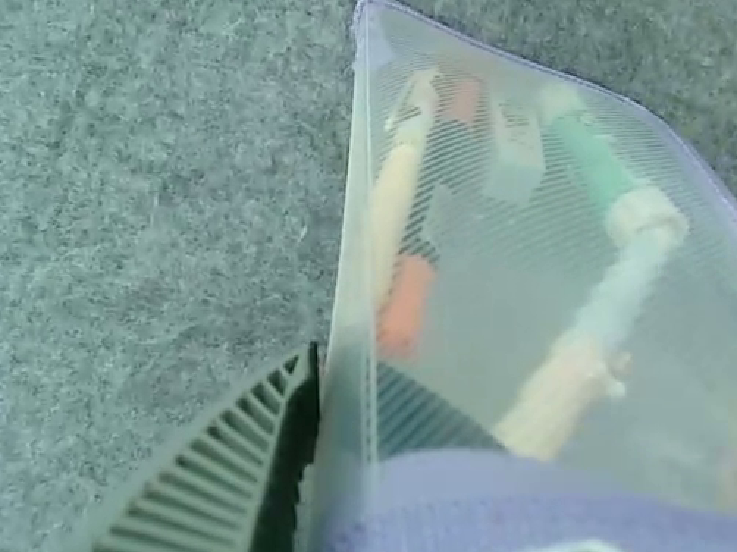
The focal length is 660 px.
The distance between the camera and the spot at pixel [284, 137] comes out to 24.2 cm.
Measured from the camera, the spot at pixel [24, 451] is 24.2 cm away.
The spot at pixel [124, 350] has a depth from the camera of 24.3 cm.
